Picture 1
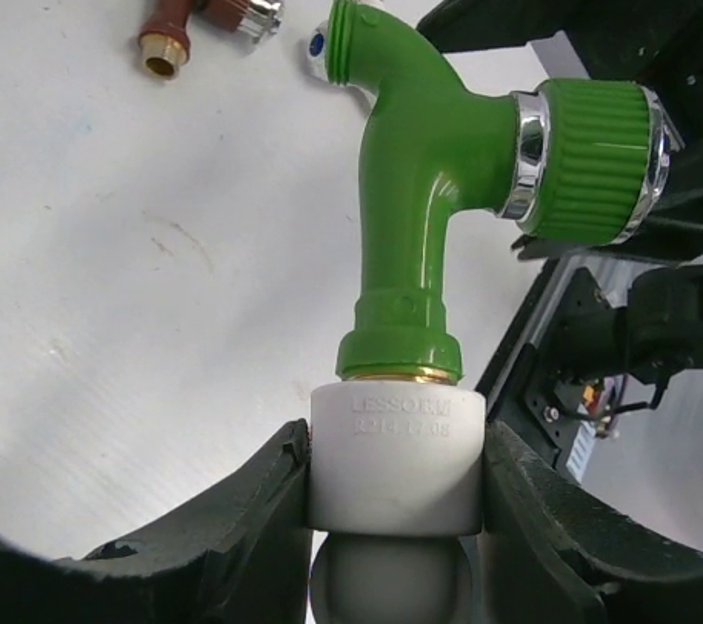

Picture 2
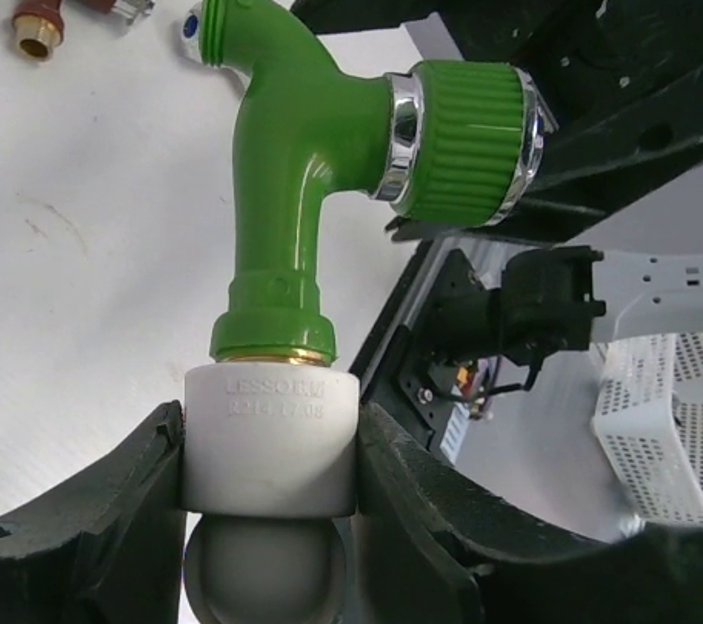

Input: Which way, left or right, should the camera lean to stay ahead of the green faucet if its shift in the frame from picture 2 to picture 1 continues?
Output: Right.
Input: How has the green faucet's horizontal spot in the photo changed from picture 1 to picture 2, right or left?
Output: Left.
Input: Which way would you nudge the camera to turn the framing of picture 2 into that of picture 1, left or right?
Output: Left.
